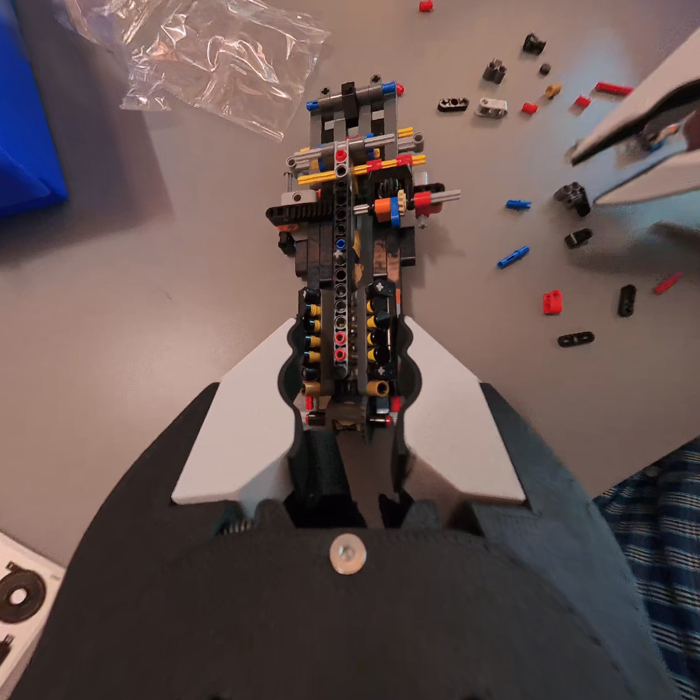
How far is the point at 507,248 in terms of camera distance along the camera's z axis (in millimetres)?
207

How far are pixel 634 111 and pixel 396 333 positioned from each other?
0.15 m

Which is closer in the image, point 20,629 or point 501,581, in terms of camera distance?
point 501,581

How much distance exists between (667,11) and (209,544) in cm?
50.1

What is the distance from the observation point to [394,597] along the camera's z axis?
0.04m

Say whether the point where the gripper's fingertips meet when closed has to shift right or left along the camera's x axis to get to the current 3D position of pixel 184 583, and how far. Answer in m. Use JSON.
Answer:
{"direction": "left", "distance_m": 0.026}

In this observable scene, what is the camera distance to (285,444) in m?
0.07

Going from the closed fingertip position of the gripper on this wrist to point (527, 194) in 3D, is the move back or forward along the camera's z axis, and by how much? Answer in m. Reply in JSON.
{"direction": "forward", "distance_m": 0.065}

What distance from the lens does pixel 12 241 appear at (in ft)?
0.58

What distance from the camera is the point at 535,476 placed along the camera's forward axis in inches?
2.56

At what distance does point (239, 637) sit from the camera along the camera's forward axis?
0.134 feet

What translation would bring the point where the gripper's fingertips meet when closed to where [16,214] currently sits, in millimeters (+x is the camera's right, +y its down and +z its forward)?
(-203, -67, 27)

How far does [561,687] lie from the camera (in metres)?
0.04

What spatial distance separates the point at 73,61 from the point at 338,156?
209 millimetres

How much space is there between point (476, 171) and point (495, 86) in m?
0.08

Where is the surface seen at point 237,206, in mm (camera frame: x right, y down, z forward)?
(-74, -95, 194)

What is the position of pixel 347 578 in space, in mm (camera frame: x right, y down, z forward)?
(0, 36, 47)

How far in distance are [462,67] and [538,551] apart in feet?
1.04

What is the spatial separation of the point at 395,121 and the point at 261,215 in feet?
0.32

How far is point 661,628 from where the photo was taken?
14.8 centimetres

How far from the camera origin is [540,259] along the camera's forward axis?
20.8 cm

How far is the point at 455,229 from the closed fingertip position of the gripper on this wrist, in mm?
115

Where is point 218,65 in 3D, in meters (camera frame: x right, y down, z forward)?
(-0.093, -0.202, 0.208)

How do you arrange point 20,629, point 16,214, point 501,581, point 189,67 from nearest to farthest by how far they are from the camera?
1. point 501,581
2. point 20,629
3. point 16,214
4. point 189,67

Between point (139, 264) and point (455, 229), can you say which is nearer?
point (139, 264)

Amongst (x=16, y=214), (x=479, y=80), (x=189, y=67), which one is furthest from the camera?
(x=479, y=80)
